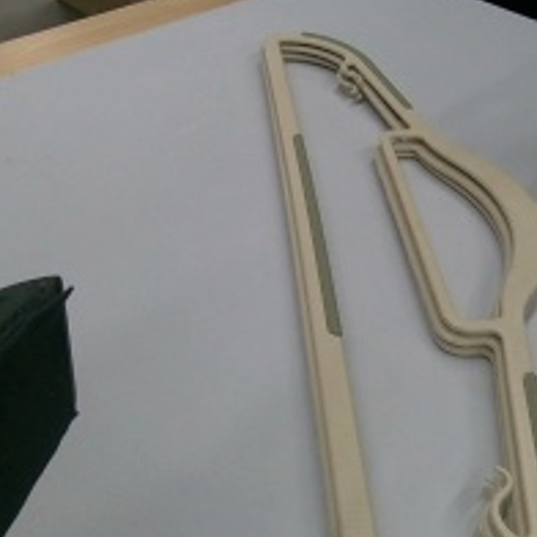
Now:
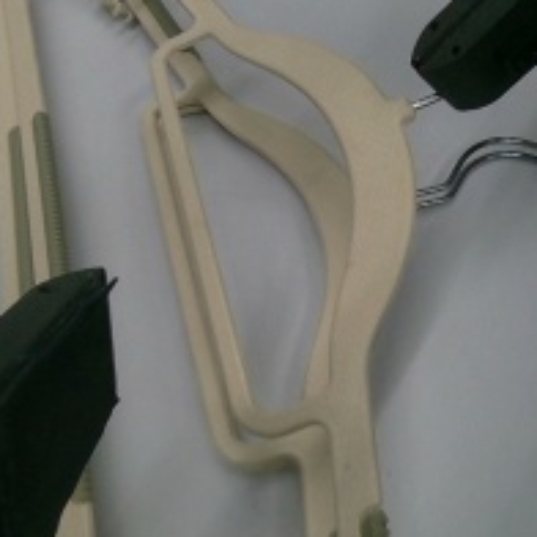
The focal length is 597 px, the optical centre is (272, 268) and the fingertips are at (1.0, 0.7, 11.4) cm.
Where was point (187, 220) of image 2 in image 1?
[410, 223]
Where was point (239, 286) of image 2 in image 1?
[446, 257]
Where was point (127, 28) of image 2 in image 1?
[357, 103]
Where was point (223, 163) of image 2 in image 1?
[431, 189]
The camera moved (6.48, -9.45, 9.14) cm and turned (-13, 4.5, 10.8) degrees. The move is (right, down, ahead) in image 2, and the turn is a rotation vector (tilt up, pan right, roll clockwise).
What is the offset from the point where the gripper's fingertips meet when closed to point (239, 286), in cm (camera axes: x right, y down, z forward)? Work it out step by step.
Match in image 1: (446, 257)
Lens distortion: small
Without the rotation = (446, 257) rotated by (13, -4.5, -10.8) degrees = (383, 92)
Disparity in y = 92 - 286 = -194 px
Pixels from centre = 92 - 268 = -176 px
Depth = (focal length × move down - pixels from centre × move ahead) / disparity = (597 × (-9.45) - (-176) × 9.14) / (-194) = (-5641.65 - (-1608.64)) / (-194) = -4033.01 / (-194) = 20.8 cm
Right of the camera = (x - centre x) × depth / focal length = (239 - 272) × 20.8 / 597 = -1.1 cm
Down from the camera = (y - centre y) × depth / focal length = (286 - 268) × 20.8 / 597 = 0.6 cm
From the fingertips = (right, down, depth) - fingertips = (-1.1, 0.6, 20.8) - (1.0, 0.7, 11.4) = (-2.1, -0.1, 9.4) cm
Between the fingers? no
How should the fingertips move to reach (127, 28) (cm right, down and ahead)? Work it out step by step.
Match in image 1: (357, 103)
Lens distortion: small
Without the rotation = (357, 103) rotated by (13, -4.5, -10.8) degrees = (267, -63)
Disparity in x = 267 - 127 = 140 px
Pixels from centre = 267 - 272 = -5 px
Depth = (focal length × move right - pixels from centre × move ahead) / disparity = (597 × 6.48 - (-5) × 9.14) / 140 = (3868.56 - (-45.7)) / 140 = 3914.26 / 140 = 28.0 cm
Right of the camera = (x - centre x) × depth / focal length = (127 - 272) × 28.0 / 597 = -6.8 cm
Down from the camera = (y - centre y) × depth / focal length = (28 - 268) × 28.0 / 597 = -11.3 cm
From the fingertips = (right, down, depth) - fingertips = (-6.8, -11.3, 28.0) - (1.0, 0.7, 11.4) = (-7.8, -12.0, 16.6) cm
Between the fingers? no
